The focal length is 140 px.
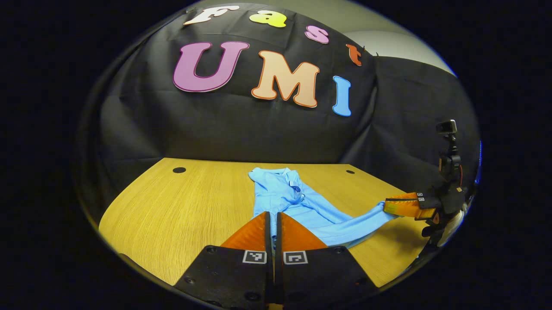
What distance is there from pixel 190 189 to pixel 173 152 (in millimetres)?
297

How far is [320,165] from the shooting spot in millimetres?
697

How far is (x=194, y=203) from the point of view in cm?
27.5

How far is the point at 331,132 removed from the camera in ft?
2.351

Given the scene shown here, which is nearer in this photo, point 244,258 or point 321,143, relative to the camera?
point 244,258

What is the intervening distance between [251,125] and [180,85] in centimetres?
38.5

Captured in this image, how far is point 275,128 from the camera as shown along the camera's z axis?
60.8 centimetres

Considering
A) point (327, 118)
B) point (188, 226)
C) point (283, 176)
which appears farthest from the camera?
point (327, 118)

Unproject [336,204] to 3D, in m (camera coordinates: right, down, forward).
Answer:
(0.170, 0.148, 0.342)

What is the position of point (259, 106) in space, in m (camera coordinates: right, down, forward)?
(-0.069, -0.252, 0.549)

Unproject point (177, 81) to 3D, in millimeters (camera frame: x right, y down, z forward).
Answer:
(-411, -362, 376)

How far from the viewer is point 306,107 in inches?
24.44

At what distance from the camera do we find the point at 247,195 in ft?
1.163

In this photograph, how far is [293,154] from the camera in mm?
688

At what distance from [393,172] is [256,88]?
0.998m

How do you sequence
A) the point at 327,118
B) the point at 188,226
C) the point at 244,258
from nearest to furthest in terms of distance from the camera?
1. the point at 244,258
2. the point at 188,226
3. the point at 327,118

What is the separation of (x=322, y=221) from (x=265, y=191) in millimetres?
182

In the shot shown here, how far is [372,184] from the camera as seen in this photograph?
0.483 meters

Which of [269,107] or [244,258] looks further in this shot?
[269,107]

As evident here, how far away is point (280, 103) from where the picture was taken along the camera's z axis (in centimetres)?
57.3

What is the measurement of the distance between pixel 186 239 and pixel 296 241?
21.3 cm

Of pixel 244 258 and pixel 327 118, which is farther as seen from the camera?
pixel 327 118

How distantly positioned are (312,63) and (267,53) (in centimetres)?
24.4
